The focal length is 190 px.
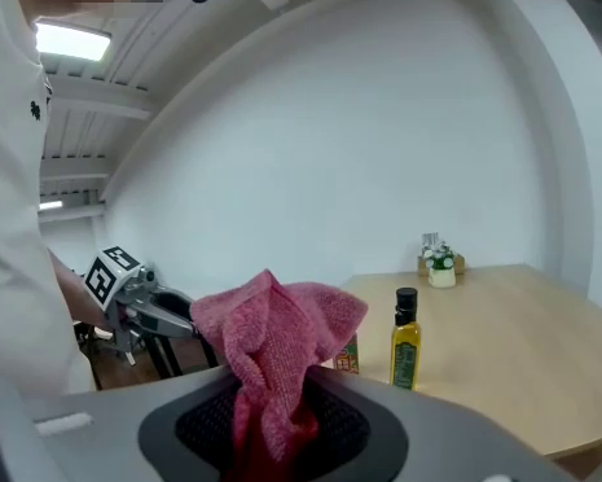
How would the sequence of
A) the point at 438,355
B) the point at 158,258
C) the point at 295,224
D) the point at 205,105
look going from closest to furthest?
the point at 438,355
the point at 295,224
the point at 205,105
the point at 158,258

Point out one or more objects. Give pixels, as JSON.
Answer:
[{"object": "pink cloth", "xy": [278, 328]}]

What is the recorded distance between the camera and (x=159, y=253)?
201.9 cm

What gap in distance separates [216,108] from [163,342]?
200.2 cm

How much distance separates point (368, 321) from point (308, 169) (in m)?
0.94

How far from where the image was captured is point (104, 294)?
0.19 meters

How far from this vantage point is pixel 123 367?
1.41m

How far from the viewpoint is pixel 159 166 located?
1805 millimetres

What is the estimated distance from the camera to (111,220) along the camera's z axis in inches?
105.75

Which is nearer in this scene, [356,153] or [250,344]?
[250,344]

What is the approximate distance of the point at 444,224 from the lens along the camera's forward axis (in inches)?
36.78

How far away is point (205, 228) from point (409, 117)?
1.68 m

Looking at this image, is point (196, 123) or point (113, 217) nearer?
point (196, 123)

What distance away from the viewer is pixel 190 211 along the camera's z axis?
1.67m

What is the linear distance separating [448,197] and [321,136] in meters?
0.77

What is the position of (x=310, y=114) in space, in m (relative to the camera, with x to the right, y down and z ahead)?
(0.070, -0.780, 1.135)

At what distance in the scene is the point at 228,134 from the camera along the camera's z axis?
1388 mm

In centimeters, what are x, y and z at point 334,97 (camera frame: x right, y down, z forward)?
(21.4, -85.0, 106.0)
